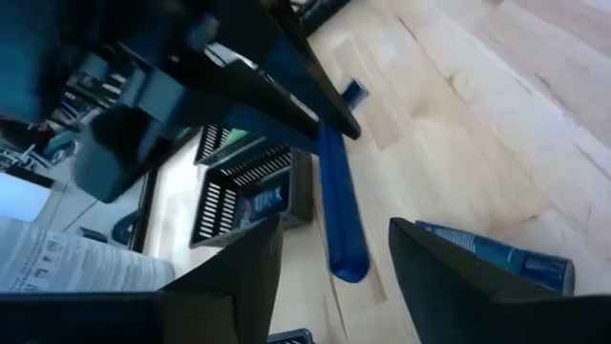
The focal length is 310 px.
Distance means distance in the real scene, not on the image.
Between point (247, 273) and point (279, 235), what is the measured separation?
28mm

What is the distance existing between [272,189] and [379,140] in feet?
0.43

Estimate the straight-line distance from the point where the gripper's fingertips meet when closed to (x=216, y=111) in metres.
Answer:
0.07

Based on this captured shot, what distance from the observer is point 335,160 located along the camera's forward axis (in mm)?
118

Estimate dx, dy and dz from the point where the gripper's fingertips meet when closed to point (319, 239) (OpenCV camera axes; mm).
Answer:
(1, 46, 202)

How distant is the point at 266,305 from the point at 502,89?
10.83 inches

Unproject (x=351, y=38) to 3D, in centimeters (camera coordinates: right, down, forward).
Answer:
(6.2, -19.5, 44.0)

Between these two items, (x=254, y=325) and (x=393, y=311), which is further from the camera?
(x=393, y=311)

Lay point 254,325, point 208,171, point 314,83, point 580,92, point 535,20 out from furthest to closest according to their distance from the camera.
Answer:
point 208,171 → point 535,20 → point 580,92 → point 314,83 → point 254,325

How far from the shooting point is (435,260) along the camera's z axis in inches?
2.95

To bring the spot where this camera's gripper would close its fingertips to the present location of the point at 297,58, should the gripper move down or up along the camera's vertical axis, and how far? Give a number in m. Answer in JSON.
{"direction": "up", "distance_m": 0.065}

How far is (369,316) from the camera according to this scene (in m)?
0.24

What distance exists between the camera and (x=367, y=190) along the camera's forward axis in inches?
11.96

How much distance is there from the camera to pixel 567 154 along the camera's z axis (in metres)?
0.21

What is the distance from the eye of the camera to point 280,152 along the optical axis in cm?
37.5

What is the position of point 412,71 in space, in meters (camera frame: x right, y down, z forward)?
(0.115, -0.114, 0.337)

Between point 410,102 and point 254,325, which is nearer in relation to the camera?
point 254,325

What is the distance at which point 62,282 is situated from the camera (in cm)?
33.2

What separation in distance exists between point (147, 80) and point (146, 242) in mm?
510

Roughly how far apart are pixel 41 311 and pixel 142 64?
0.355 feet

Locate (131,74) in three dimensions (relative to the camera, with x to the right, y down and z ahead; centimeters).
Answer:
(-7.1, -4.0, 12.3)

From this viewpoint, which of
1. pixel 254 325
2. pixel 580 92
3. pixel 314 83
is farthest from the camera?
pixel 580 92

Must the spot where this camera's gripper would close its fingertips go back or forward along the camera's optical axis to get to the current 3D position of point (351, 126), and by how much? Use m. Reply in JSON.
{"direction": "forward", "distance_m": 0.030}

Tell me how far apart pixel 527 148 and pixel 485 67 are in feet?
0.31

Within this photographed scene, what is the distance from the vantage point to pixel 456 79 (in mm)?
297

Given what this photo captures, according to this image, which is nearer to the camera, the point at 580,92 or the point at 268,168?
the point at 580,92

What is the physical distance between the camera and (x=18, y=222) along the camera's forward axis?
0.34m
